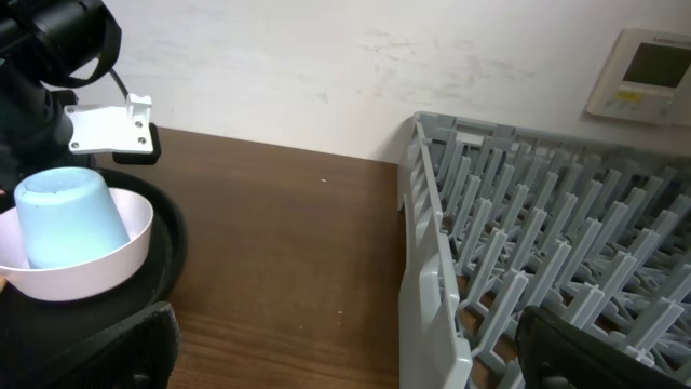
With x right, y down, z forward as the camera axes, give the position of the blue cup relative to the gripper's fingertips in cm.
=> -20.2, -1.3, 16.3
